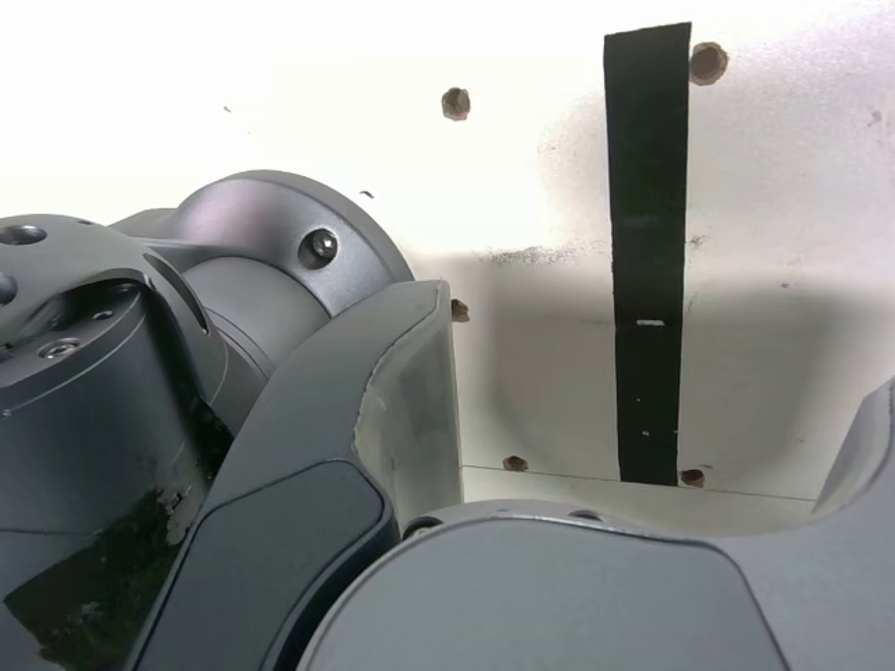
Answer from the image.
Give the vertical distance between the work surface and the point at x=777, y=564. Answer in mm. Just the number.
115
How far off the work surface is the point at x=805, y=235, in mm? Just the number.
0
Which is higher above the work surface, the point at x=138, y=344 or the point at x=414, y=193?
point at x=138, y=344
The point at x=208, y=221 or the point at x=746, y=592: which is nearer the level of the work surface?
point at x=208, y=221
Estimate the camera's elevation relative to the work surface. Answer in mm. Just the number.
158
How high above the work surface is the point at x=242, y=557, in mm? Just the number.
126
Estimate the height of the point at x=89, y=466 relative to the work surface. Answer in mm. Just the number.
110
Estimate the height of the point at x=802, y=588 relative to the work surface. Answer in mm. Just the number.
117
